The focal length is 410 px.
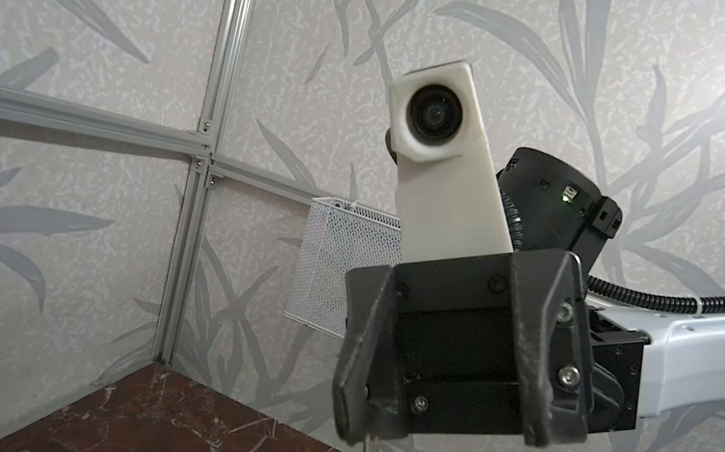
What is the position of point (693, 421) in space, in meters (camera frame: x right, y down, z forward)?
(0.501, 0.277, 0.596)

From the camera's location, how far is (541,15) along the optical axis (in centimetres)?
63.6

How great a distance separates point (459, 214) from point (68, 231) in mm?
597

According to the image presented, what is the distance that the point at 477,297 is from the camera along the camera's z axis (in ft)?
0.544

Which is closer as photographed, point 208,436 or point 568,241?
point 568,241

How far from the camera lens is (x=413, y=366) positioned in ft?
0.573

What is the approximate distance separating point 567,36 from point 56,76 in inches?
26.74

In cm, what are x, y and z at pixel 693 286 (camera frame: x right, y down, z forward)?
(48.5, 8.4, 59.1)

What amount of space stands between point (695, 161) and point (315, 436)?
742 millimetres

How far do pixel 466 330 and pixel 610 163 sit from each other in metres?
0.567

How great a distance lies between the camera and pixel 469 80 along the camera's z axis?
161 millimetres

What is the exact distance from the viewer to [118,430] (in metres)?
0.574

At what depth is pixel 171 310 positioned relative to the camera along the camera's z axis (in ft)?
2.610

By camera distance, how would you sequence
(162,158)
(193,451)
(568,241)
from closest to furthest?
(568,241) < (193,451) < (162,158)

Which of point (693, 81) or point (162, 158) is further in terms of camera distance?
point (162, 158)

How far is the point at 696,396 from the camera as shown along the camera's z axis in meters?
0.252

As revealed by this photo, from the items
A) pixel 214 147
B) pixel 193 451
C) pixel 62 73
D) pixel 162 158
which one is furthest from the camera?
pixel 214 147

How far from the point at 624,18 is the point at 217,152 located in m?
0.675

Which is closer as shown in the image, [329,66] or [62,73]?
[62,73]

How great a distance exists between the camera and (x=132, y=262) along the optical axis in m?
0.699

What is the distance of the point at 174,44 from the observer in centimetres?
65.7

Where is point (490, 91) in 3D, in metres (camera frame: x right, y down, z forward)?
(0.199, -0.192, 0.657)

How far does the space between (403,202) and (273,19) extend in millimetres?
672
